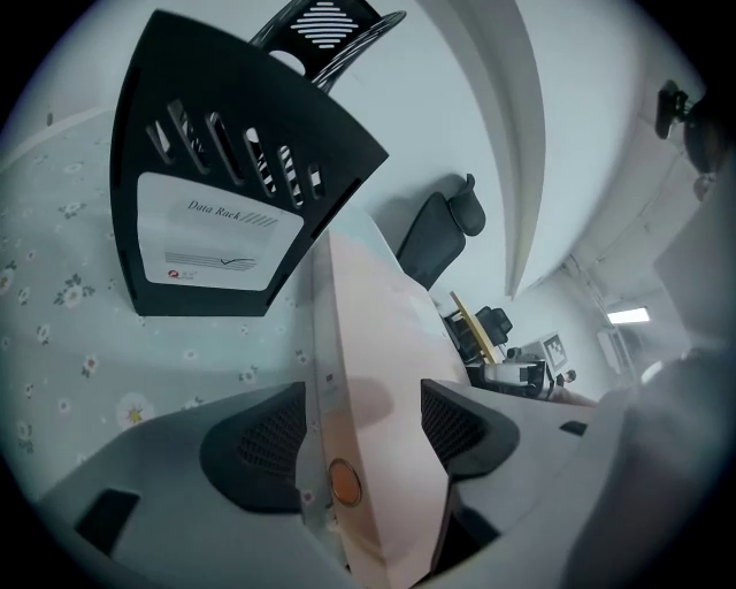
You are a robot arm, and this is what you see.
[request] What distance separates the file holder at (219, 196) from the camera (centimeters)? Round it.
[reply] 4 centimeters
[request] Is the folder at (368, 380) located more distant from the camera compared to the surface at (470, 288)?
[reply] no
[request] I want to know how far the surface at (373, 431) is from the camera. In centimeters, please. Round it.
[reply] 9 centimeters
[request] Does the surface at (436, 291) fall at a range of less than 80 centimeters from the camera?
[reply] no
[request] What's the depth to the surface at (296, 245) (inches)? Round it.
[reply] 3 inches
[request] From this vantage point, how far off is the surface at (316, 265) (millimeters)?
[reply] 188 millimeters
